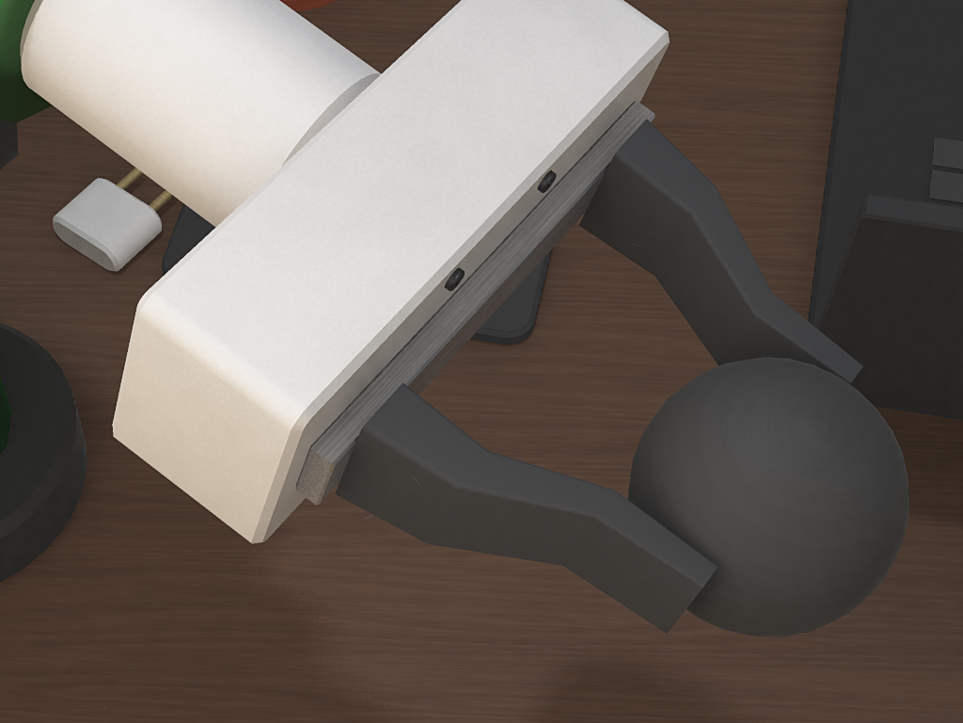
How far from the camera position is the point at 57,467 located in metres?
0.777

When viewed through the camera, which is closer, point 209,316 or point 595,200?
point 209,316

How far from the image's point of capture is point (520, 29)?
0.434 meters

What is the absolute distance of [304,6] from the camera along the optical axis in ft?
3.151

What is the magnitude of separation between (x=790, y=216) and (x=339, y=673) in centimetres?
28.9

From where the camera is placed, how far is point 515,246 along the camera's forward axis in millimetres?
426

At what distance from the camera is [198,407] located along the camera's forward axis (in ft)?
1.266

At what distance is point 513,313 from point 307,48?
43.6cm

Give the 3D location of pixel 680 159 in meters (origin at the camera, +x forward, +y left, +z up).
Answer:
(0.443, -0.043, 0.044)

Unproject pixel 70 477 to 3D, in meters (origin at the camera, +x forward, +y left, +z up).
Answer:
(0.787, 0.158, -0.045)

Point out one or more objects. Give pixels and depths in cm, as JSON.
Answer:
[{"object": "ball", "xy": [776, 492], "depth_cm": 39.1}]

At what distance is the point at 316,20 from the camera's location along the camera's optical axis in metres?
0.959

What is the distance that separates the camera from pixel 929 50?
36.75 inches

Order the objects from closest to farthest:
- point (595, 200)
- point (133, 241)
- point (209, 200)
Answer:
point (209, 200) < point (595, 200) < point (133, 241)

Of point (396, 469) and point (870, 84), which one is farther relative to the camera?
point (870, 84)

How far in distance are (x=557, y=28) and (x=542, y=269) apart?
1.408 feet

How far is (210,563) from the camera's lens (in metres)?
0.792

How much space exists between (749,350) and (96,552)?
1.376 ft
